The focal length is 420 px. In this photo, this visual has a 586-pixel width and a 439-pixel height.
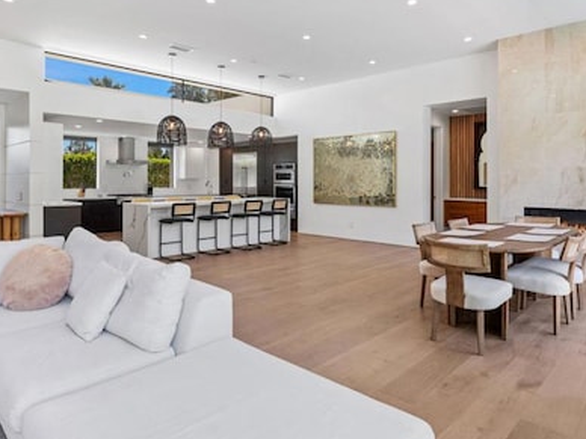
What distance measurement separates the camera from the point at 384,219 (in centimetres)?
869

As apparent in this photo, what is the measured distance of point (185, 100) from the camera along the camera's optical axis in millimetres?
8986

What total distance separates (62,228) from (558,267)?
736 centimetres

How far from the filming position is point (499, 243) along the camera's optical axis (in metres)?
3.58

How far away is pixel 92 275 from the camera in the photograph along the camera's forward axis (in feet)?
9.07

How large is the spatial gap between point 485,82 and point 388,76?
6.66 feet

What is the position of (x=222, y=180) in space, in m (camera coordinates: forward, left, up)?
(12.11, 2.03, 1.19)

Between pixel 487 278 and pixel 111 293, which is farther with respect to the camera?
pixel 487 278

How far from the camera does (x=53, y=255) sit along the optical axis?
10.3 feet

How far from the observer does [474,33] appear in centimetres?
598

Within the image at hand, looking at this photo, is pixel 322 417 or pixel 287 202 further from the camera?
pixel 287 202

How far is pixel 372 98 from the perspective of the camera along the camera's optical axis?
8.71 m

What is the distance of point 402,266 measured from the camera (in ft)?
21.3

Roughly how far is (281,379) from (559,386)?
202 cm

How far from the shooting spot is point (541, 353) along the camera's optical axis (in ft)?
10.8

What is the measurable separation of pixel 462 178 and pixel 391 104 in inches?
94.8

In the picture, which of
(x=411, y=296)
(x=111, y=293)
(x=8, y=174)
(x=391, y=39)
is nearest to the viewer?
(x=111, y=293)

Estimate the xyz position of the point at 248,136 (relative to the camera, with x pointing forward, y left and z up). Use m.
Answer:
(10.51, 1.13, 2.16)

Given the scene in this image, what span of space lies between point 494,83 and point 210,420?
7147 mm

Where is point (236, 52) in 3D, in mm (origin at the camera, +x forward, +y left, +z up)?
(7089, 990, 2961)

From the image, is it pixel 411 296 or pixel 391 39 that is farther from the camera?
pixel 391 39

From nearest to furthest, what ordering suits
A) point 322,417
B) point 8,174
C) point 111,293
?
1. point 322,417
2. point 111,293
3. point 8,174

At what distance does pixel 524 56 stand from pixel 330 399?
20.6 ft
